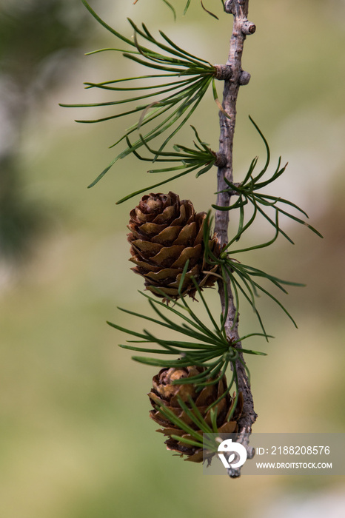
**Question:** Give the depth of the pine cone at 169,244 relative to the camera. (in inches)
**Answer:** Approximately 8.1 inches.

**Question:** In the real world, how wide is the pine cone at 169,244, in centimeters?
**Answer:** Approximately 2.2 centimeters.

